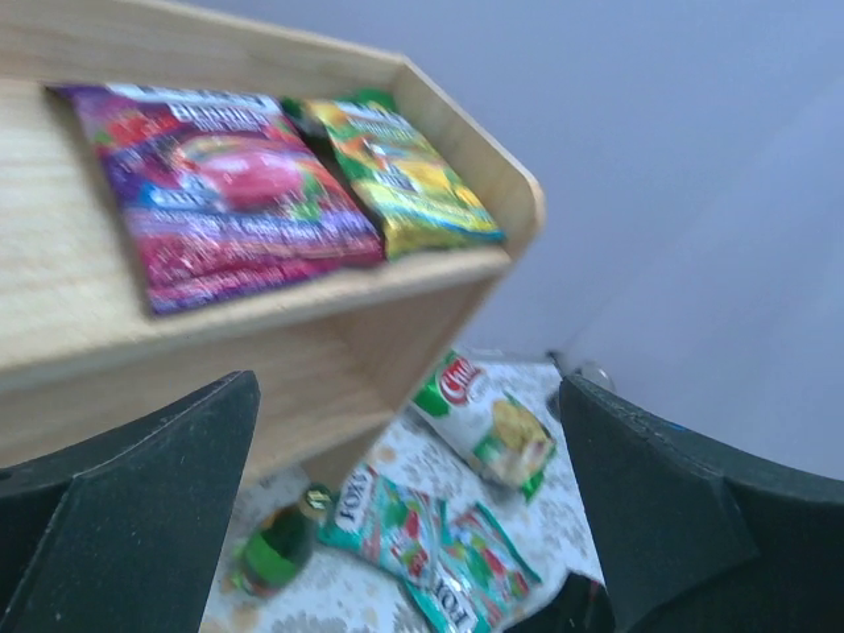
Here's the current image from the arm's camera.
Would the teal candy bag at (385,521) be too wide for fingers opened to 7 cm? yes
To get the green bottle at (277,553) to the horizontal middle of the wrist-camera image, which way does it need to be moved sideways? right
